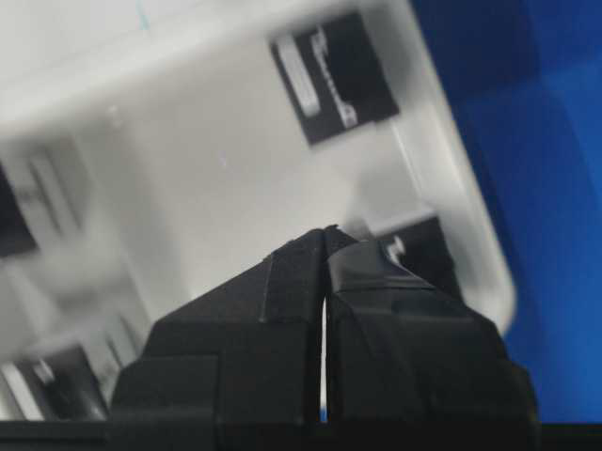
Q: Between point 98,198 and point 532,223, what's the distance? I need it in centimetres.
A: Approximately 25 centimetres.
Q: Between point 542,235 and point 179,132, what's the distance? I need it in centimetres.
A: Approximately 22 centimetres.
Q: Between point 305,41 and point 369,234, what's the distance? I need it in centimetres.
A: Approximately 10 centimetres.
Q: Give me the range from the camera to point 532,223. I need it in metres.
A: Approximately 0.35 metres.
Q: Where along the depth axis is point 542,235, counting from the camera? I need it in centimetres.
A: Approximately 35 centimetres.
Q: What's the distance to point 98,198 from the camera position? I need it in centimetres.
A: Approximately 36 centimetres.
